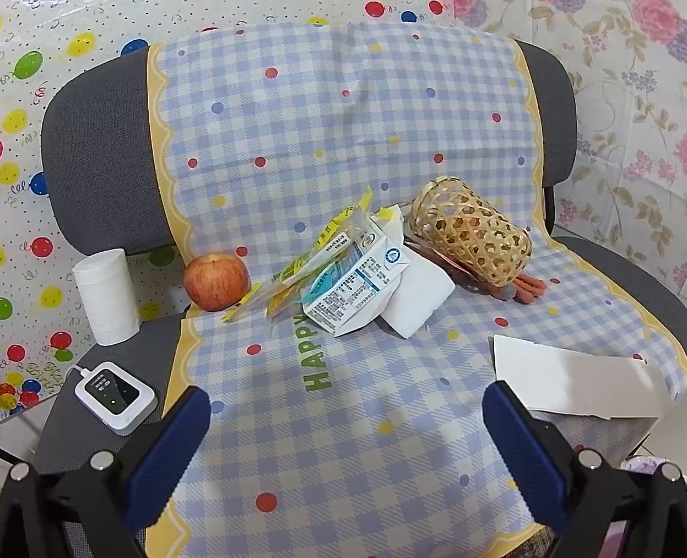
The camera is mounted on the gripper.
1. Next, the distance between the paper roll near (106, 296) and the blue-and-white milk carton near (355, 285). Measure in centimetres.
It's about 29.5 cm.
2. Next, the distance between the checked cloth near (347, 453) and the apple near (215, 282). Measure in centimetres.
It's about 25.3 cm.
3. Next, the distance between the spot at pixel (251, 44) and the white foam block near (416, 299). Measure in centimetres.
It's about 36.7 cm.
4. Next, the distance between the spot at pixel (160, 81) and the woven bamboo basket near (471, 236). Measure in centimetres.
It's about 42.2 cm.
5. Next, the distance between the spot at pixel (248, 230) and the spot at pixel (321, 109). Measure in centimetres.
It's about 18.0 cm.
6. Next, the distance between the spot at pixel (341, 111) and the spot at pixel (69, 392). Measure in centimetres.
It's about 46.6 cm.
7. What's the front-to-back distance from the checked cloth near (347, 453) to the apple near (215, 282), relative to the camera (centimetres)?
Close to 15.6 cm.
8. Find the depth of the white foam block near (416, 299). Measure in centimetres.
30.7 cm or so.
